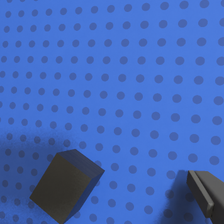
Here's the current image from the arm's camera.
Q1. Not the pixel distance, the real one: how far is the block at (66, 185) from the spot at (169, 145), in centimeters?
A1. 5.0

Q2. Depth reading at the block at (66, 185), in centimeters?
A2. 10.6

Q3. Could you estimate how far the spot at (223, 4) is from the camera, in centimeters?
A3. 11.7

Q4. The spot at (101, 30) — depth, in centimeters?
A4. 13.0

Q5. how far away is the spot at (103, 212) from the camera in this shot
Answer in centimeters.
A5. 12.4

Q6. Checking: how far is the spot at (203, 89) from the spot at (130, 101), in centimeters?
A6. 3.3

